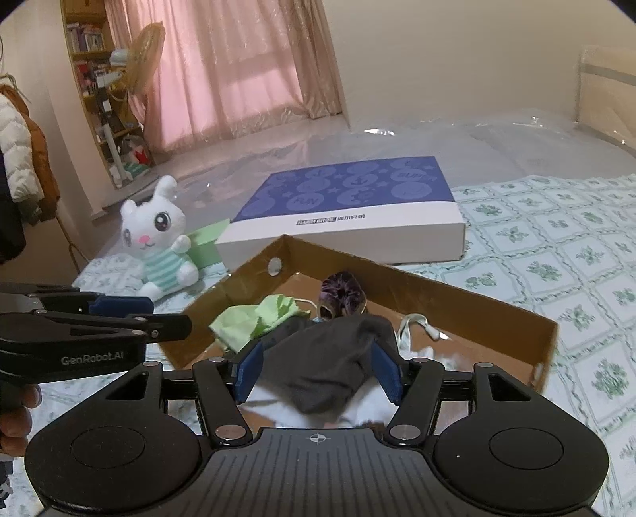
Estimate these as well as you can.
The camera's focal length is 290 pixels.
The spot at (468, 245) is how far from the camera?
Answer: It's 14.9 inches away.
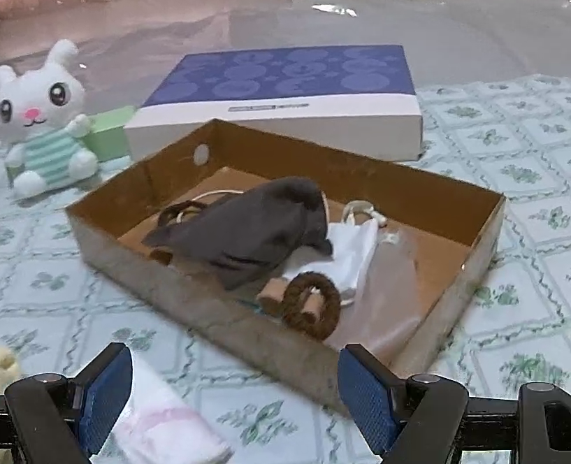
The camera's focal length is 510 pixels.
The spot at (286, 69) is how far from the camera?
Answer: It's 28.2 inches away.
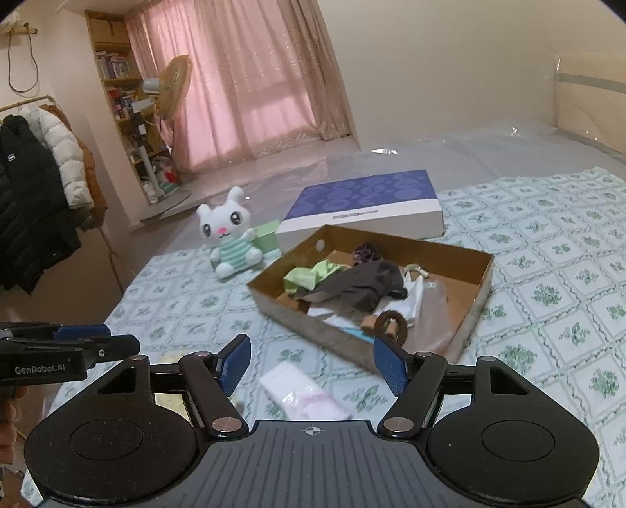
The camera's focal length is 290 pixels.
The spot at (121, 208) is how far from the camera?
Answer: It's 60.2 inches away.
